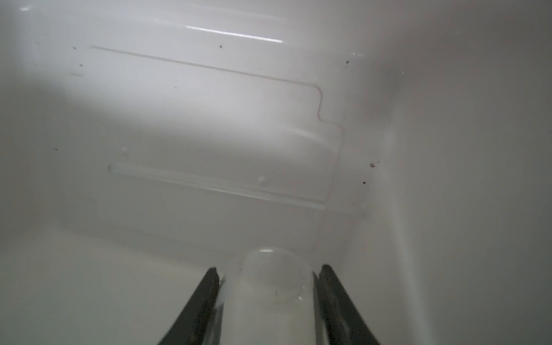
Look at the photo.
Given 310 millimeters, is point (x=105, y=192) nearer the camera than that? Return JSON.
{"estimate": true}
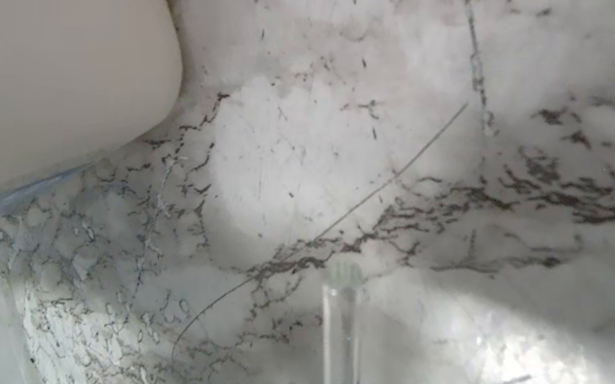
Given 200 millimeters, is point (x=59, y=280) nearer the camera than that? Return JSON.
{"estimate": false}
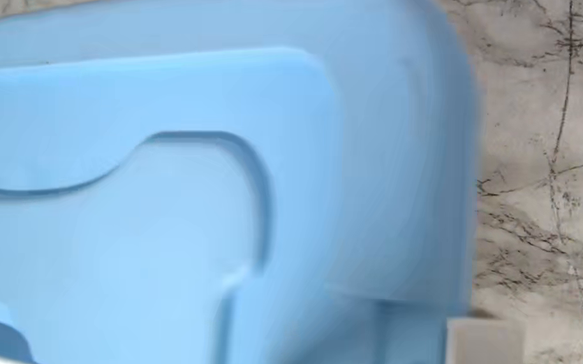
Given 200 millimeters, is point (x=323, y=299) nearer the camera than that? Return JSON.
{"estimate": true}
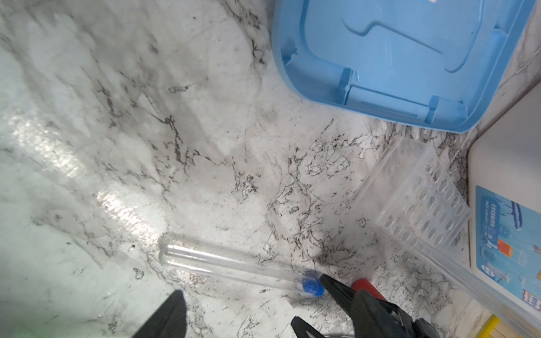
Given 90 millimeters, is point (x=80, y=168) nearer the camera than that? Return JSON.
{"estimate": false}
